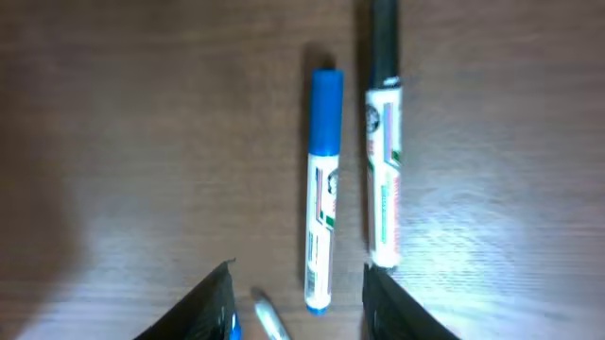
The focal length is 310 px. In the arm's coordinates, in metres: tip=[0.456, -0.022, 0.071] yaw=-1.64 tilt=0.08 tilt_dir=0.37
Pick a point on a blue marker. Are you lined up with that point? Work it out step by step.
Blue marker: pixel (321, 190)
Spot straight below the gripper: (304, 192)
Offset right in the picture ≈ 0.009 m
Offset up in the picture ≈ 0.004 m
Picture right, in the arm's axes = (cos(yaw), sin(yaw)) = (cos(-1.64), sin(-1.64)) = (-0.069, -0.998)
Picture up, in the arm's axes = (-sin(yaw), cos(yaw)) = (0.998, -0.069)
Move = offset right × picture right + offset up × picture up = 0.009 × (-0.069, -0.998) + 0.004 × (0.998, -0.069) = (0.003, -0.009) m
Goal = tip + move = (0.456, -0.022) + (0.003, -0.009) = (0.459, -0.031) m
Length of the move = √(0.003² + (-0.009)²) = 0.009 m
Lined up (within 0.02 m)? 0.009 < 0.02, so yes
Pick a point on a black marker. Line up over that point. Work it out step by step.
Black marker: pixel (383, 161)
Spot straight below the gripper: (304, 192)
Offset right in the picture ≈ 0.037 m
Offset up in the picture ≈ 0.019 m
Picture right, in the arm's axes = (cos(yaw), sin(yaw)) = (cos(-1.64), sin(-1.64)) = (-0.069, -0.998)
Picture up, in the arm's axes = (-sin(yaw), cos(yaw)) = (0.998, -0.069)
Move = offset right × picture right + offset up × picture up = 0.037 × (-0.069, -0.998) + 0.019 × (0.998, -0.069) = (0.016, -0.038) m
Goal = tip + move = (0.456, -0.022) + (0.016, -0.038) = (0.472, -0.060) m
Length of the move = √(0.016² + (-0.038)²) = 0.041 m
Already lined up (within 0.02 m)? 0.041 ≥ 0.02, so no
